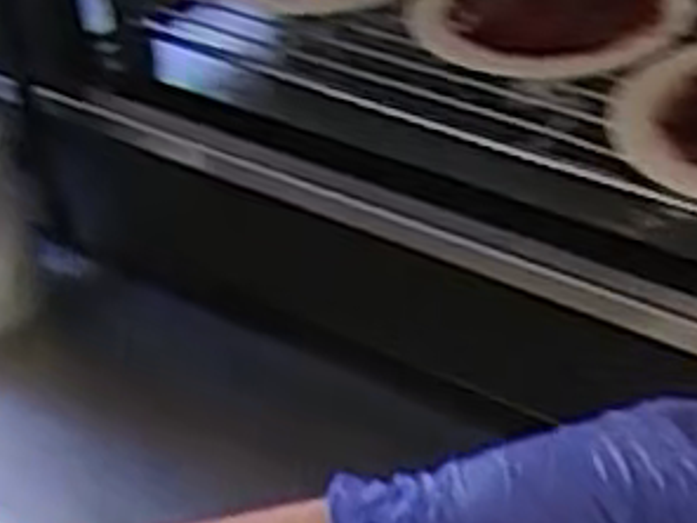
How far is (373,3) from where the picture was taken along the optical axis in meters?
0.81

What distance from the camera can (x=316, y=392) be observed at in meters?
0.83

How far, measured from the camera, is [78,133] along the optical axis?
0.86 metres

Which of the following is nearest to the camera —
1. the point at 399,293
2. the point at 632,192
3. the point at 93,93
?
the point at 632,192

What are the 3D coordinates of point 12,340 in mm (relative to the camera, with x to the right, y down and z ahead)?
(-200, 47, 877)

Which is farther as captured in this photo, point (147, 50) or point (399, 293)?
point (147, 50)

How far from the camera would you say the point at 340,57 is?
801 millimetres

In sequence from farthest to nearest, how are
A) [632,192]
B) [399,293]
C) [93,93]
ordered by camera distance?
[93,93] > [399,293] > [632,192]

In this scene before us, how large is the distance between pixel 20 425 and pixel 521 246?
33.0 cm

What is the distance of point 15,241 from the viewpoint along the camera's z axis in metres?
0.85

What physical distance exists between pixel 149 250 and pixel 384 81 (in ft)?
0.65

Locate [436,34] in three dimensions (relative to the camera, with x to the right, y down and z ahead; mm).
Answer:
(47, -121, 768)

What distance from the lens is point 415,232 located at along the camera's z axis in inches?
28.17

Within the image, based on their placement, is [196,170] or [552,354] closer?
[552,354]

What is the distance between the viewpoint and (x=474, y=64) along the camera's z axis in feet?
2.48

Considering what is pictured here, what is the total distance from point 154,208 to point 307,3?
151 mm

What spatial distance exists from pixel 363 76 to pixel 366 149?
0.06 m

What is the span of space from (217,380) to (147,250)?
94 millimetres

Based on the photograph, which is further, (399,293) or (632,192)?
(399,293)

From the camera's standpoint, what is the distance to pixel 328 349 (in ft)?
2.71

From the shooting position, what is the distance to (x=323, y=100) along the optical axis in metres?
0.78

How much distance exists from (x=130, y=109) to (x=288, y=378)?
17.7 cm

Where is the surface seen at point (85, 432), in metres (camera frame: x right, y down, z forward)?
(-0.149, 0.097, 0.834)
